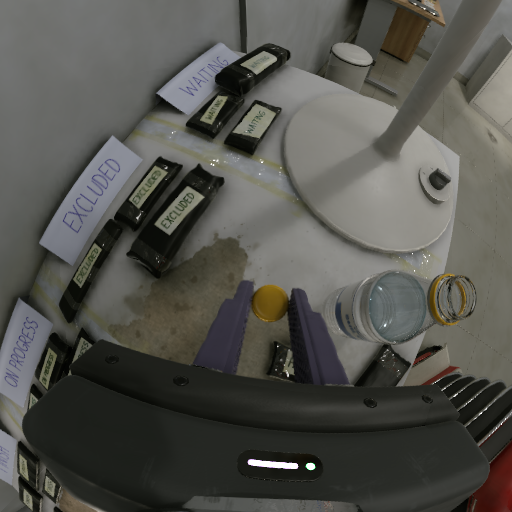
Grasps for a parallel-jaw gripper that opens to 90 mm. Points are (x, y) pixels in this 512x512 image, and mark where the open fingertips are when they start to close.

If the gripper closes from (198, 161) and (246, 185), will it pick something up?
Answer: No

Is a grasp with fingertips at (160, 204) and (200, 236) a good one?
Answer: Yes

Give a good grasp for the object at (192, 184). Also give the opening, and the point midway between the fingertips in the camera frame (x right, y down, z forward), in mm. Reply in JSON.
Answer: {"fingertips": [[159, 204], [202, 237]], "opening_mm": 87, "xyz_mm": [-106, -50, 332]}

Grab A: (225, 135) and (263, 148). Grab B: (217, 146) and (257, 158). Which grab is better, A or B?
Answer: A

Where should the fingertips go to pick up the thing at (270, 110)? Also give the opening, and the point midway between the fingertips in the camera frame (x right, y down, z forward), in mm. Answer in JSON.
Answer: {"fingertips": [[235, 120], [274, 134]], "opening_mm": 73, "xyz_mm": [-2, -215, 379]}

